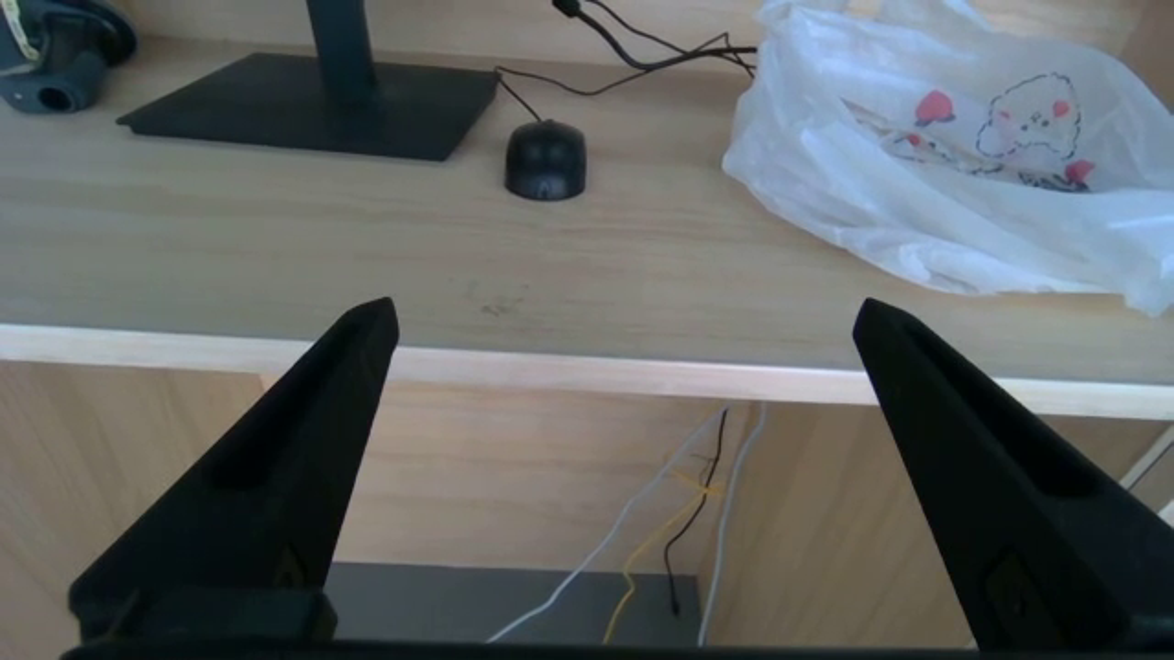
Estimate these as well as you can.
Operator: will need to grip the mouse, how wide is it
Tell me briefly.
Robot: The width of the mouse is 4.6 centimeters.
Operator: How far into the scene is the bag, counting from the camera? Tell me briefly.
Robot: The camera is separated from the bag by 43.8 centimeters.
